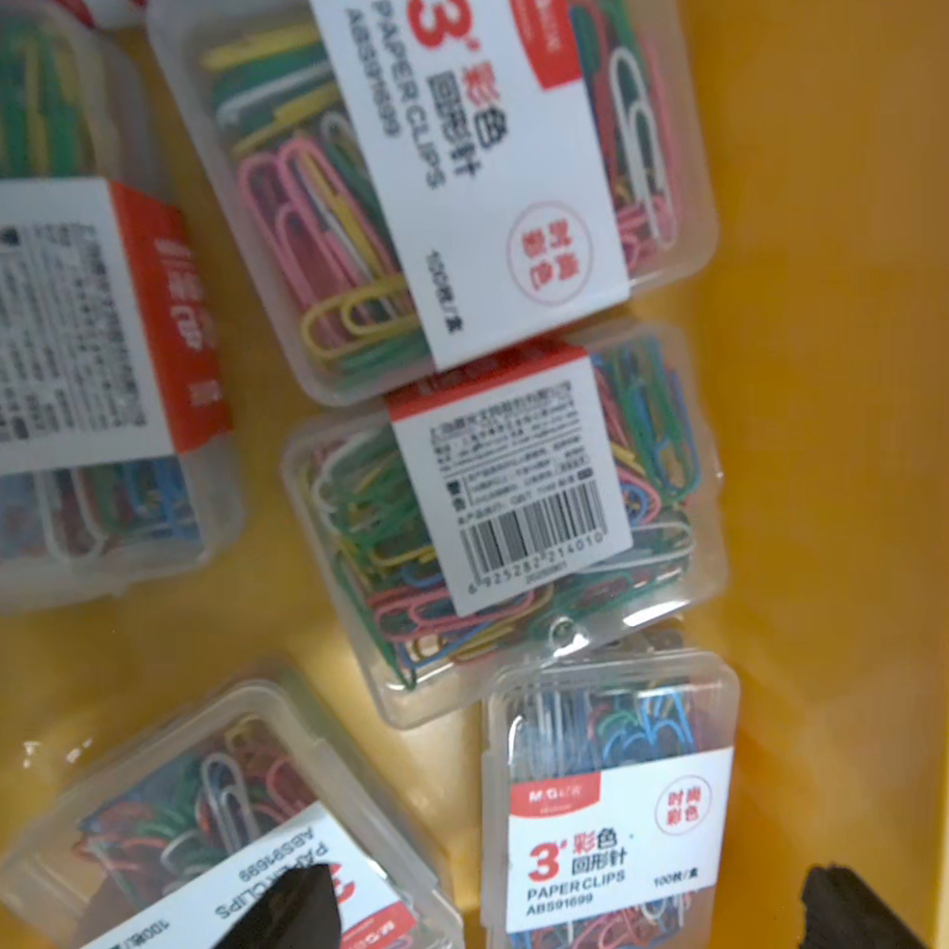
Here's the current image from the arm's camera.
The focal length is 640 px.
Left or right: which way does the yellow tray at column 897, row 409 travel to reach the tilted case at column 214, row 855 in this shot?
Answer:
Left
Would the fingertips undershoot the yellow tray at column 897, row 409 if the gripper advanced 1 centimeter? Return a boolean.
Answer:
True
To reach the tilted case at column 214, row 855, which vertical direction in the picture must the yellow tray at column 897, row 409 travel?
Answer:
Down
